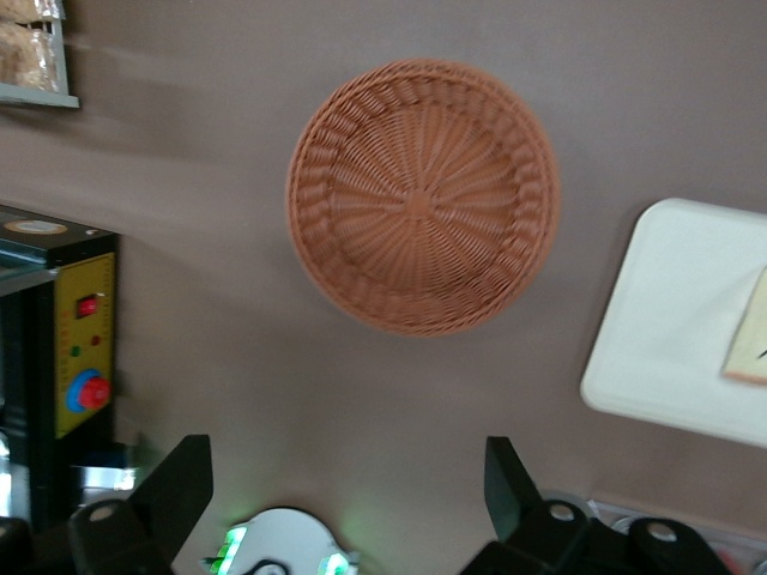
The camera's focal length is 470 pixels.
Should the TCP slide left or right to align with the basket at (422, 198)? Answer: Right, no doubt.
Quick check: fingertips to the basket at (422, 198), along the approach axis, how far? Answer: Still 39.6 cm.
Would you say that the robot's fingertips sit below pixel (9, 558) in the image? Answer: No.
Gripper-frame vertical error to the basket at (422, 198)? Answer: Should be 9.9 cm up.
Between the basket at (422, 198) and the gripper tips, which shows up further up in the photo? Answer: In the photo, the basket at (422, 198) appears further up.
